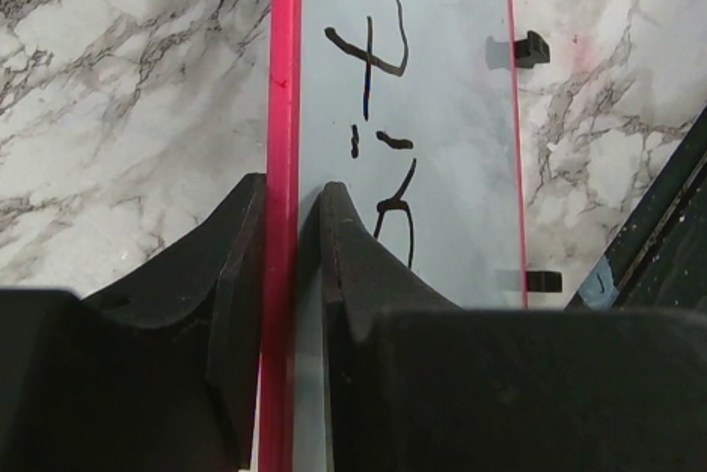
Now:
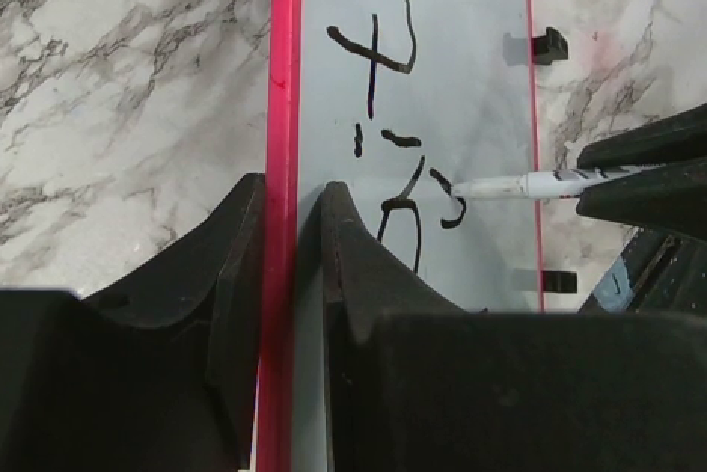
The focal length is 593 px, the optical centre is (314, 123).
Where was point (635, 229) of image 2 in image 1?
[618, 229]
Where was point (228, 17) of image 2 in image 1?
[212, 25]
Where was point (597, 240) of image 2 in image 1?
[581, 240]
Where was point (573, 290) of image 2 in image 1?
[558, 289]
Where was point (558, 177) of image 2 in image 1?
moved
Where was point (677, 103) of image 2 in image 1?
[656, 103]
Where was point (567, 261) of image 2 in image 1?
[552, 261]
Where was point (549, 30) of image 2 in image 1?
[530, 34]
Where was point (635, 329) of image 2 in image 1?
on the gripper
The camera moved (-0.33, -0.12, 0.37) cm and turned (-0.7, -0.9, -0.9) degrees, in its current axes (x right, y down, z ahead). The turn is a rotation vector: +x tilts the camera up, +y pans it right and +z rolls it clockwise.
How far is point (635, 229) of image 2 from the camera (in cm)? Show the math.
Same point in image 1: (618, 229)
Lens distortion: small
With the camera's turn undone = (618, 229) rotated by (0.7, 0.9, 0.9) degrees = (628, 227)
Shift in x = 628 - 635 = -7 px, too small to triangulate
Depth ≈ 39.5 cm
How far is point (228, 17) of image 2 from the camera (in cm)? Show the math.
Same point in image 1: (212, 25)
Lens distortion: small
With the camera's turn undone = (212, 25) rotated by (0.7, 0.9, 0.9) degrees = (223, 16)
Shift in x = 223 - 228 = -5 px, too small to triangulate
Depth ≈ 37.4 cm
